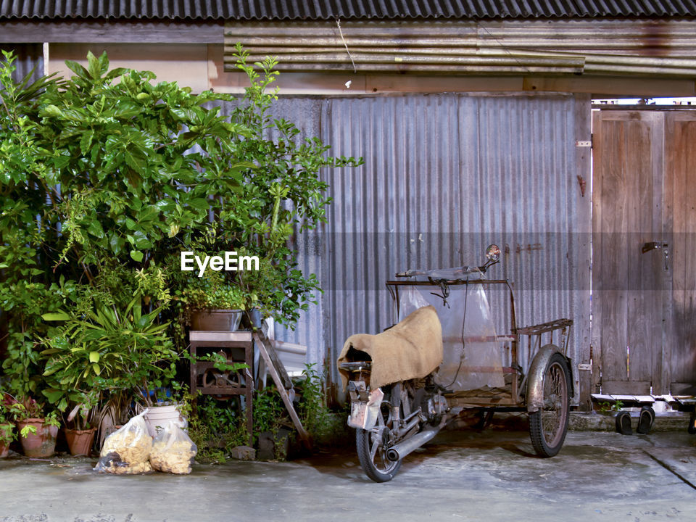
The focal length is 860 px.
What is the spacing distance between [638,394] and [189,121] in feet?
15.2

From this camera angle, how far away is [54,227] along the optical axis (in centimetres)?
685

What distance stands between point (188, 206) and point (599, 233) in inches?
146

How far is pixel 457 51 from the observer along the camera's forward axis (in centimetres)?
739

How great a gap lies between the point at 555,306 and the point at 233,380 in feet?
9.68

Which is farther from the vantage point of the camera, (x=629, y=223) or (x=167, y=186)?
(x=629, y=223)

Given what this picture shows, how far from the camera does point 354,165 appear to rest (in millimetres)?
6821

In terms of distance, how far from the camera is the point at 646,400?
7714mm

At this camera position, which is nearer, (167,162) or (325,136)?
(167,162)

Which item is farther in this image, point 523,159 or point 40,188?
point 523,159

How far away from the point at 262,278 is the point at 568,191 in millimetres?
2929

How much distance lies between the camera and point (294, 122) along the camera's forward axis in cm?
744

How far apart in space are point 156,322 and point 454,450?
8.32 ft

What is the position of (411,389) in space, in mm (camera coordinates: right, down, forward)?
(440, 896, 6040)

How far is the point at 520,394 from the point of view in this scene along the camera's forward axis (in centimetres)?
636

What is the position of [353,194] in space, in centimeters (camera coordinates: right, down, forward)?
(5, -58, 749)

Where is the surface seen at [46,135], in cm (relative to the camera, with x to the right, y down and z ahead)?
(-210, -87, 589)

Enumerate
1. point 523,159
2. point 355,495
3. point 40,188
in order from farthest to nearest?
1. point 523,159
2. point 40,188
3. point 355,495

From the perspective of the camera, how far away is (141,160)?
5.74m

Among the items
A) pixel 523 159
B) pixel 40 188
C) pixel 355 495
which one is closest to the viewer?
pixel 355 495

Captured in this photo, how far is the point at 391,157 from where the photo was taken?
24.7ft

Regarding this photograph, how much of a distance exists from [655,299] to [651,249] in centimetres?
44

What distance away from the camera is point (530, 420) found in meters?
6.27
